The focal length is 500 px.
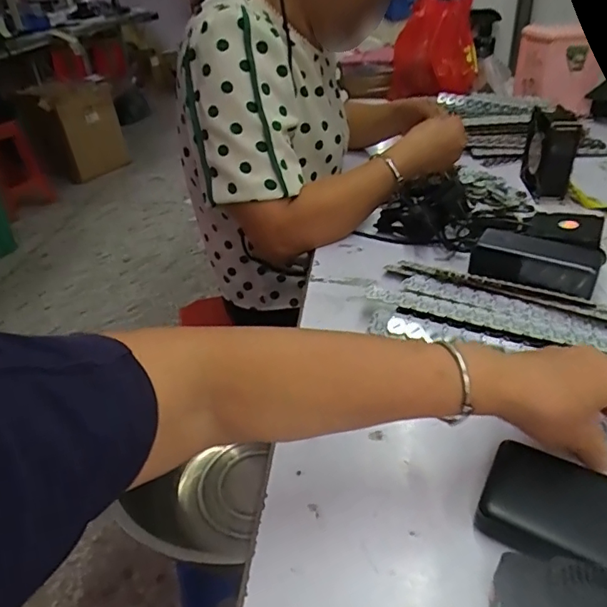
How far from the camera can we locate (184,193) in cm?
255.9

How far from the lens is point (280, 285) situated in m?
0.860

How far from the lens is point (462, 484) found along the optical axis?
371 mm

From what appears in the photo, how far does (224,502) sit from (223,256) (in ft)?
1.306

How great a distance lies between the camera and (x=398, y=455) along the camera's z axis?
0.399 m

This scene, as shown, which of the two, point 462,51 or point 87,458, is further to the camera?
point 462,51

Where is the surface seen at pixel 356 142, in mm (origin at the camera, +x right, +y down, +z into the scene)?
(106, -322, 1002)

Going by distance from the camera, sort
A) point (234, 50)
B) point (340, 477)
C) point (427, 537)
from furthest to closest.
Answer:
1. point (234, 50)
2. point (340, 477)
3. point (427, 537)

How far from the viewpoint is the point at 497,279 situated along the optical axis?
56.1 cm

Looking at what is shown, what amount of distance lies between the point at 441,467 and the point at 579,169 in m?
0.716

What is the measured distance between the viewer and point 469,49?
1326 mm

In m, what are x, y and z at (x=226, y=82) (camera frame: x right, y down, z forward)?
(-0.101, -0.288, 0.653)

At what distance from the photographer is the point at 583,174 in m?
0.861

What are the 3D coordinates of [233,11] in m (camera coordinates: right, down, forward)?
(-0.096, -0.401, 0.689)

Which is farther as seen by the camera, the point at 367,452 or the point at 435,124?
the point at 435,124

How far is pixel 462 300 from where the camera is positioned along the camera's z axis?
54.5cm

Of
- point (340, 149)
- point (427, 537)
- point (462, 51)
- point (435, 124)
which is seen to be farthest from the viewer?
point (462, 51)

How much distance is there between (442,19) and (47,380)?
1337mm

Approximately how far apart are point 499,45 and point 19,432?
150.5 cm

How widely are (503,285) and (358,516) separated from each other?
317 millimetres

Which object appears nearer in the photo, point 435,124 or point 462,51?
point 435,124

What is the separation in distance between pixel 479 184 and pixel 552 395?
0.552m

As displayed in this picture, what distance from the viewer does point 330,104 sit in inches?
33.33
